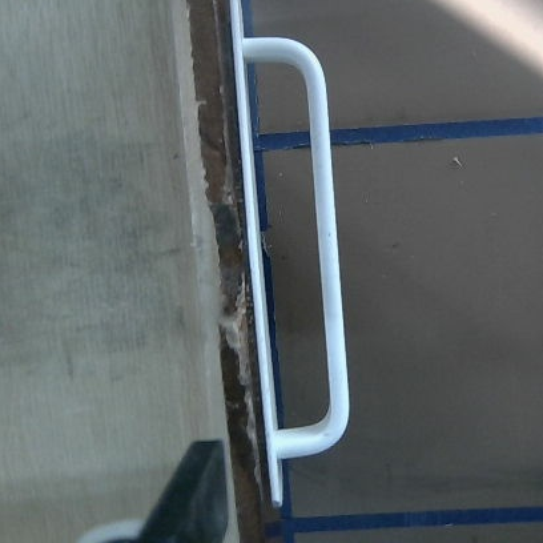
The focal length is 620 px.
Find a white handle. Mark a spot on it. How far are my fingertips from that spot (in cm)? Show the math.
Where the fingertips would meet: pixel (409, 448), depth ~ 16.0 cm
White handle: pixel (290, 442), depth ~ 24.6 cm
Ahead = object depth - fingertip depth = 24.6 - 16.0 = 8.6 cm
Right of the fingertips ~ -4.1 cm
Down from the fingertips ~ 2.8 cm
Distance = sqrt(ahead**2 + right**2 + down**2) = sqrt(8.6**2 + (-4.1)**2 + 2.8**2) = 9.9 cm
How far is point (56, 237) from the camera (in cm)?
26.5
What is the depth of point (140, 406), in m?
0.274
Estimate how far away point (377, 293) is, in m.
0.377
